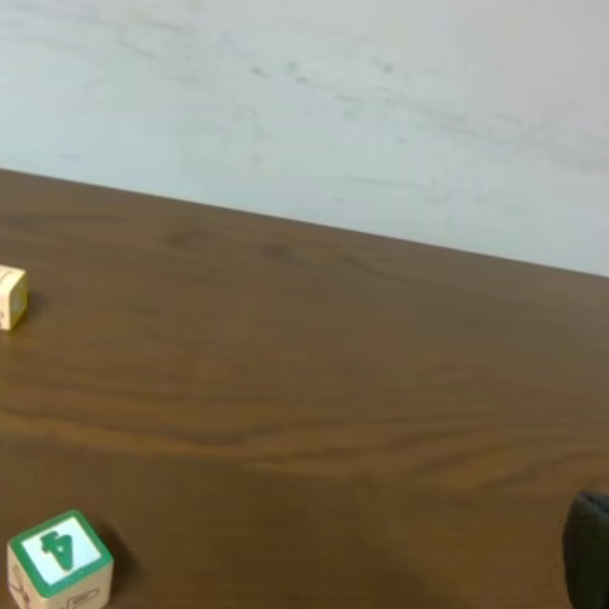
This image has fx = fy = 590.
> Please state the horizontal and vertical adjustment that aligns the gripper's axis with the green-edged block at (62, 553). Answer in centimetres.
7.9 centimetres left, then 10.1 centimetres down.
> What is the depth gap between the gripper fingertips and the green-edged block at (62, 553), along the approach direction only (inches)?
3.7 inches.
